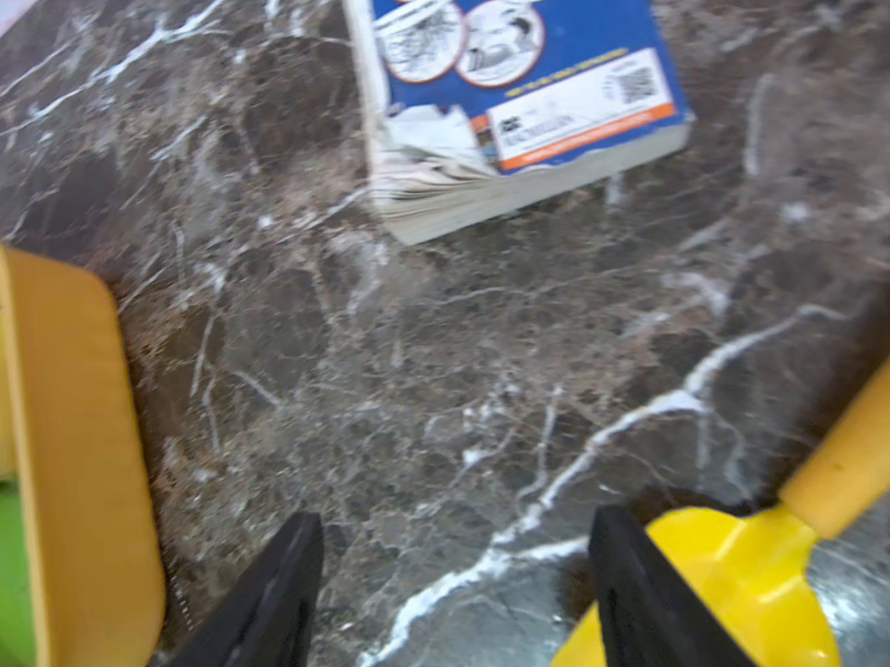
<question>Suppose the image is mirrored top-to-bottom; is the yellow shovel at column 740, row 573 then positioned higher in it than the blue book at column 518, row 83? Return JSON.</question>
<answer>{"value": "yes"}</answer>
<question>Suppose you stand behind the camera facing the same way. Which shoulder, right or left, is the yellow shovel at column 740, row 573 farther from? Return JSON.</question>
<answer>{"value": "left"}</answer>
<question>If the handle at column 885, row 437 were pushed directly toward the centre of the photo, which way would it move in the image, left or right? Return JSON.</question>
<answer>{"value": "left"}</answer>
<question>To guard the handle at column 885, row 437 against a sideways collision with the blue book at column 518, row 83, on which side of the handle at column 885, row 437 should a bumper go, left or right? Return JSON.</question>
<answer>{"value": "left"}</answer>
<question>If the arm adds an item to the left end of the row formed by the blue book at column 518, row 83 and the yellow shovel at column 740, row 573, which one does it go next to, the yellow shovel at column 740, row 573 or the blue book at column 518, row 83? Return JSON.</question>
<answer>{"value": "the blue book"}</answer>
